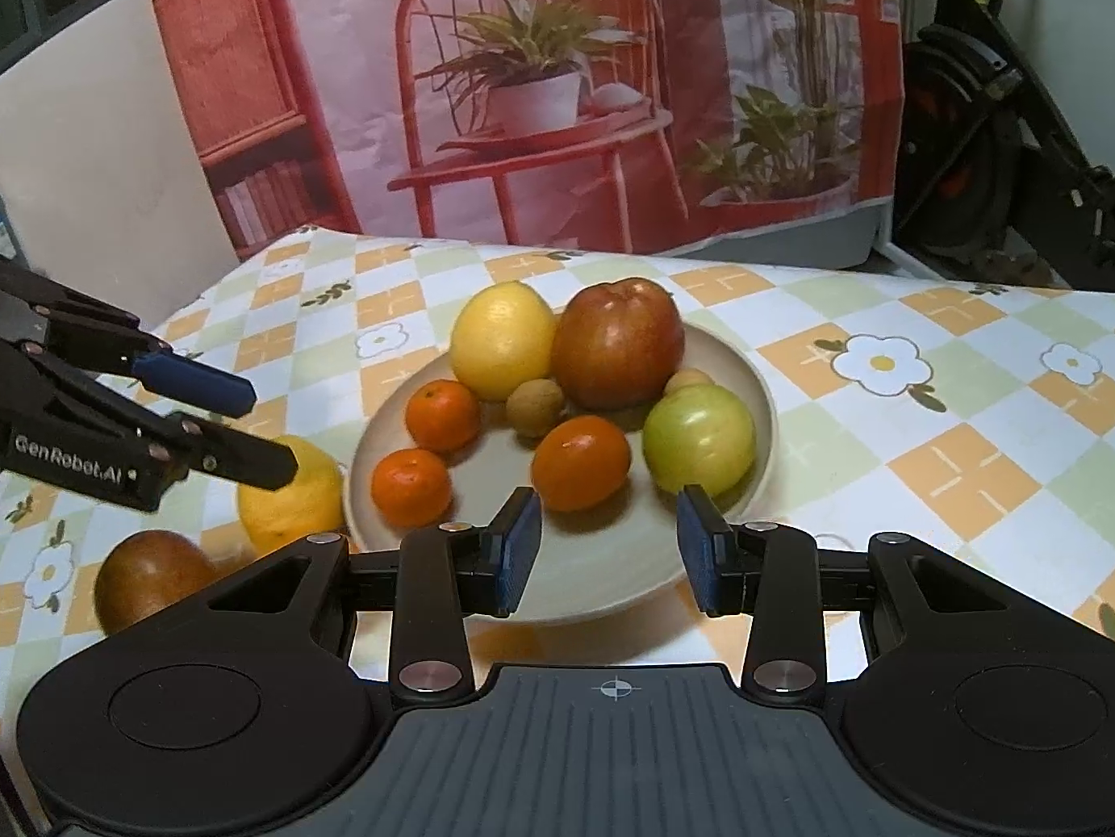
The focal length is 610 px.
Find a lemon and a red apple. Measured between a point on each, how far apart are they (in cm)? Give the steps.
Lemon: pixel (499, 345), depth ≈ 29.3 cm
Red apple: pixel (620, 335), depth ≈ 27.7 cm
Difference across the image ≈ 5.9 cm
Depth difference = 29.3 - 27.7 = 1.6 cm
Straight-line distance = √(difference across the image² + depth difference²) = √(5.9² + 1.6²) = 6.1 cm
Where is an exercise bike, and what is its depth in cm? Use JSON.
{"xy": [988, 156], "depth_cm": 95.2}
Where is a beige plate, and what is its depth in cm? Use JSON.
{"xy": [607, 557], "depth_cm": 23.2}
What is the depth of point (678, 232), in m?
1.055
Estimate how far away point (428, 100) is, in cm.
80.3
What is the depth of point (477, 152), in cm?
87.0
